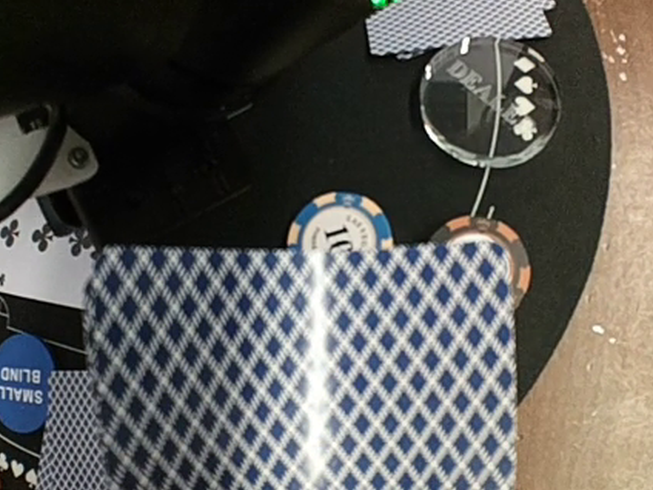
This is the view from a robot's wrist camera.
please estimate depth for pixel (521,378)
(in mm) Number only. 177
What's the length of the vector from pixel (48,281) to pixel (407,321), in mm? Number only. 219
What's the spatial distance between pixel (331,33) and pixel (529,159), in mm? Number only. 130
